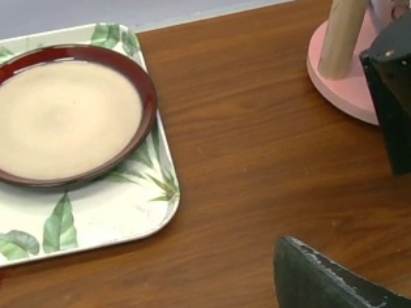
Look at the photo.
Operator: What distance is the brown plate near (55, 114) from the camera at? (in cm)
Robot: 51.7 centimeters.
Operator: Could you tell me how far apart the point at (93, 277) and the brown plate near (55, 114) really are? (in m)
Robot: 0.186 meters.
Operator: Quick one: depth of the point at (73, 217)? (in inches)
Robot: 17.6 inches.
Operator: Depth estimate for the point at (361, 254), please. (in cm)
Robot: 43.6 centimeters.
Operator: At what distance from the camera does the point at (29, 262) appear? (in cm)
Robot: 42.5 centimeters.
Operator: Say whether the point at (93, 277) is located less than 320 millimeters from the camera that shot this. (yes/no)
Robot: No.
